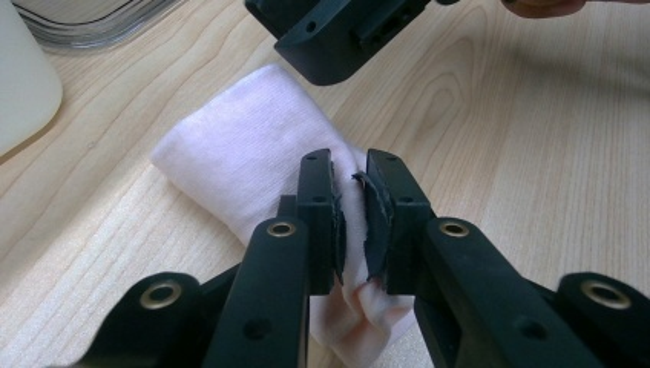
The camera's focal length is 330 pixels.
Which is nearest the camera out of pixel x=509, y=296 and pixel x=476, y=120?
Pixel x=509, y=296.
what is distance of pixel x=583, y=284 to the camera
53 millimeters.
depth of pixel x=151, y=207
123 millimeters.
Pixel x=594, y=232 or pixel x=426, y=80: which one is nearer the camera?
Pixel x=594, y=232.
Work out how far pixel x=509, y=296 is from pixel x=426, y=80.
147 millimeters.
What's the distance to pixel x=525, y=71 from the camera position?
186 millimeters.
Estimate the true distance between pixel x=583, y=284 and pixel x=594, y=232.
109 millimeters.
